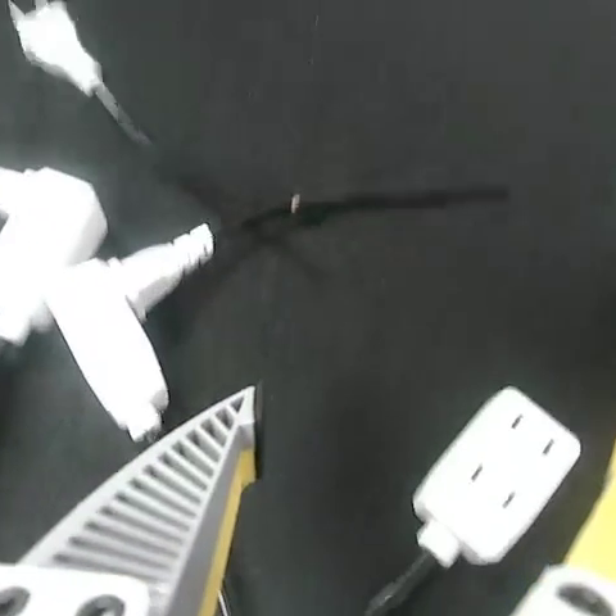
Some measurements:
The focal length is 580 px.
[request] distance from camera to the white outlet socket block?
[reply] 17.6 cm
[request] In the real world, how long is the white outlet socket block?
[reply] 6.1 cm
